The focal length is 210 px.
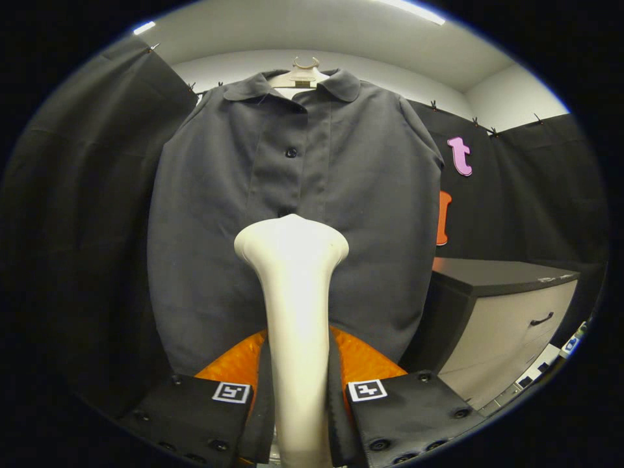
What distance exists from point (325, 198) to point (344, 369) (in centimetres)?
24.3

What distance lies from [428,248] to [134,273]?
39.53 inches

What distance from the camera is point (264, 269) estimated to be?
13.1 centimetres

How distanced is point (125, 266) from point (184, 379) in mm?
889

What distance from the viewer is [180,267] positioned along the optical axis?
257 mm

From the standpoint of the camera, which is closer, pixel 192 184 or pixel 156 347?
pixel 192 184

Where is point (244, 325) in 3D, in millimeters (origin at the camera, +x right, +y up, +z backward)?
(-91, -142, -255)

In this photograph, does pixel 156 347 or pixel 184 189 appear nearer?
pixel 184 189

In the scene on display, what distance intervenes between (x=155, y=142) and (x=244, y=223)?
37.01 inches

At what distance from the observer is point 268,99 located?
29.2 cm

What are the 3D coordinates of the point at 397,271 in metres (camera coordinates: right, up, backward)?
(0.123, -0.060, -0.285)

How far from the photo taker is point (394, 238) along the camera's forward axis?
28.8 centimetres

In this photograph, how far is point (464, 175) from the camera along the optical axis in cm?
104.7

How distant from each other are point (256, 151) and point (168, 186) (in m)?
0.15

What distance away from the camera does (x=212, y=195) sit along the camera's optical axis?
27.5cm

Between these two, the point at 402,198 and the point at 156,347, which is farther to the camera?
the point at 156,347

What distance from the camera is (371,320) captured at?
279 mm

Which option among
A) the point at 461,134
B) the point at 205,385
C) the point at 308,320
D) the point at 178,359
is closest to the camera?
the point at 205,385

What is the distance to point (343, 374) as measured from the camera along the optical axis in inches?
3.10

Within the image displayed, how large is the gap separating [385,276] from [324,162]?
207mm

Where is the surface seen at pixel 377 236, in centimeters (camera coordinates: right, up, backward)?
(9.2, -0.3, -29.0)

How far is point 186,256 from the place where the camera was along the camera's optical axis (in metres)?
0.26

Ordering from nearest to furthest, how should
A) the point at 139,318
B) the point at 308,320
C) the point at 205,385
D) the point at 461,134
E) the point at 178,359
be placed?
the point at 205,385 → the point at 308,320 → the point at 178,359 → the point at 139,318 → the point at 461,134
